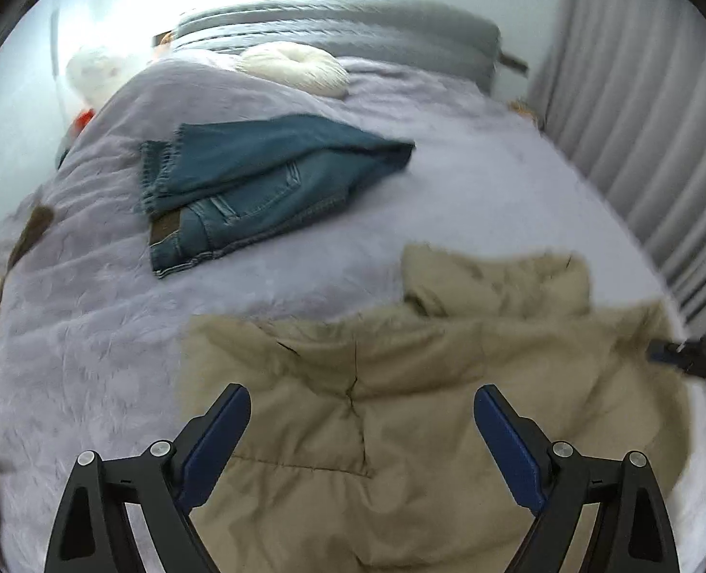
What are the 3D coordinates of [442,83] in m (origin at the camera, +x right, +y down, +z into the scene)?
(0.321, -0.757, 0.888)

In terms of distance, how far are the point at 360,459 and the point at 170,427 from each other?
0.143 m

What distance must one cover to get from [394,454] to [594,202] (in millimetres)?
794

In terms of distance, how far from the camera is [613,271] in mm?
398

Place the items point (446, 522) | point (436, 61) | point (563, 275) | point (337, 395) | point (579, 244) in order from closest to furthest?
point (446, 522) → point (337, 395) → point (563, 275) → point (579, 244) → point (436, 61)

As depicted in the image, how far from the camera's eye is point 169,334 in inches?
8.50

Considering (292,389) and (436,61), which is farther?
(436,61)

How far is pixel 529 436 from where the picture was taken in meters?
0.068

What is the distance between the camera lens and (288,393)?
172 millimetres

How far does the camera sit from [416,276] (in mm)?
245

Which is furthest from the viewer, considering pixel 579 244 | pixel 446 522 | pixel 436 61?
pixel 436 61

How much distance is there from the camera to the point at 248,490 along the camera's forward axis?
13.3cm

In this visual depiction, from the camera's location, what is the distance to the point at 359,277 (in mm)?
288

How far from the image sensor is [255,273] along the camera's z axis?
0.285 m

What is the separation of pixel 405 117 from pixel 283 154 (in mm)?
493

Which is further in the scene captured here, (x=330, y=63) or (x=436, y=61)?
(x=436, y=61)

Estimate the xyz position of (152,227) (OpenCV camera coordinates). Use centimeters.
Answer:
(-24.4, -7.6, 30.3)

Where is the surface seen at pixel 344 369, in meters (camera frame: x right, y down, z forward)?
(-0.005, 0.052, 0.185)

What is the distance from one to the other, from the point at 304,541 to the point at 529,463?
0.129m

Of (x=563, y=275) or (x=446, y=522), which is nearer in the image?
(x=446, y=522)

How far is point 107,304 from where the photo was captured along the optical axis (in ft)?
0.737

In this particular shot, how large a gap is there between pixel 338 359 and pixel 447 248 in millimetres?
233

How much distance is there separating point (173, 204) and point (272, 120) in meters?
0.240
